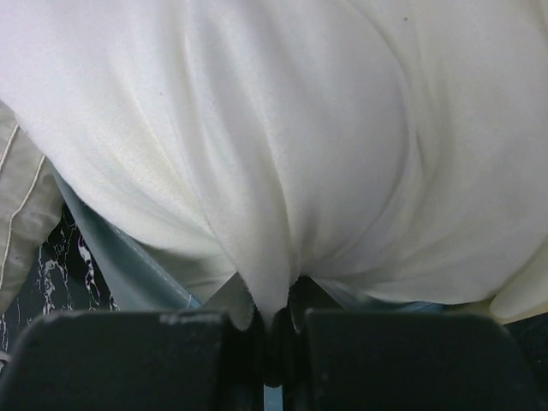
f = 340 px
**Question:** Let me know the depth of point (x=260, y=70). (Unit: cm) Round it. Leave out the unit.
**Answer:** 10

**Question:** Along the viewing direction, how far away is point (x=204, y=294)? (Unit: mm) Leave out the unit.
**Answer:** 166

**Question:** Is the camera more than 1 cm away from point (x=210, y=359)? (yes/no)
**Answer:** yes

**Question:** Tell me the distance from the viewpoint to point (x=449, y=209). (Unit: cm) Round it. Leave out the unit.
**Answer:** 13

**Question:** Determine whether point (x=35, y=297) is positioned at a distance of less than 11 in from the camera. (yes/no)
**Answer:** no

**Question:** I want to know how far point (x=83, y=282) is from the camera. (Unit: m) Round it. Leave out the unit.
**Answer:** 0.43

